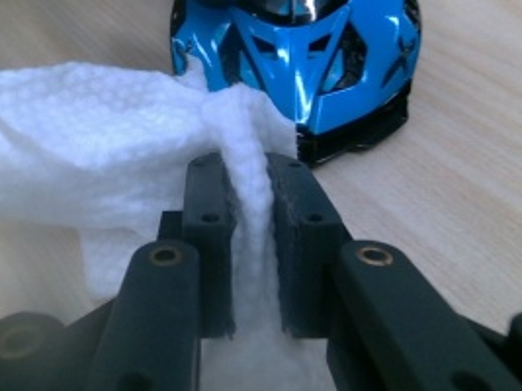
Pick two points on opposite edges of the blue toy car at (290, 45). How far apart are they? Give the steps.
Physical size ≈ 6.3 cm
Endpoints: (173, 45), (419, 45)
Size in the image = 419 - 173 = 246 px
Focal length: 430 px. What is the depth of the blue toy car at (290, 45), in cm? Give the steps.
Distance from the camera = focal length · physical size / size in the image = 430 · 6.3 / 246 = 11.0 cm
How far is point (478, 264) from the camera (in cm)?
10.5
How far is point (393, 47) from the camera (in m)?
0.11
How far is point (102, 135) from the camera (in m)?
0.10
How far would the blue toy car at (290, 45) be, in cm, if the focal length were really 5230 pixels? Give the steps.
Distance from the camera = focal length · physical size / size in the image = 5230 · 6.3 / 246 = 133.9 cm
